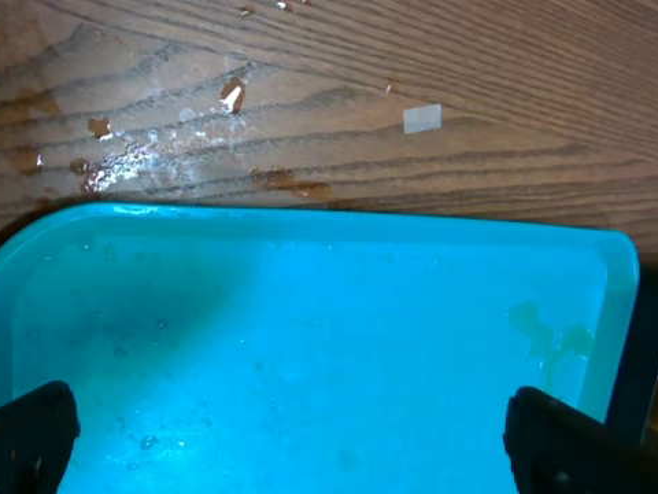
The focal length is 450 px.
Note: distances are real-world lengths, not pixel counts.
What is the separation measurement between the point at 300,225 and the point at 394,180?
6.3cm

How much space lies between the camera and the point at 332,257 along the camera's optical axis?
223 millimetres

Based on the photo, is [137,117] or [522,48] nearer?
[137,117]

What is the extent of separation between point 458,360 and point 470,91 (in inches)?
6.30

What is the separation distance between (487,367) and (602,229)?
0.12 m

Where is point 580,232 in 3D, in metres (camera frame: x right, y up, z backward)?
(0.163, 0.009, -0.303)

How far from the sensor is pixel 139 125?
0.17 m

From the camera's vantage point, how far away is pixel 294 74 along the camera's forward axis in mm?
197

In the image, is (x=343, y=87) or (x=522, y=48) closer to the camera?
(x=343, y=87)

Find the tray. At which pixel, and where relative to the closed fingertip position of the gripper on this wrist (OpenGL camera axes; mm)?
(303, 328), offset (-4, -7, -128)

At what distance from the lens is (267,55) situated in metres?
0.19

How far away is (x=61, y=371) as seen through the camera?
0.17 metres

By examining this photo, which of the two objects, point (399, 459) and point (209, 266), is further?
point (399, 459)

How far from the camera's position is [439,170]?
252mm

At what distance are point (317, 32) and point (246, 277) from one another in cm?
11.5

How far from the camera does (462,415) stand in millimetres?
297

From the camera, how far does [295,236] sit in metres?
0.21

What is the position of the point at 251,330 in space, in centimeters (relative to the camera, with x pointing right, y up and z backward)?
(-3.7, -3.9, -20.8)
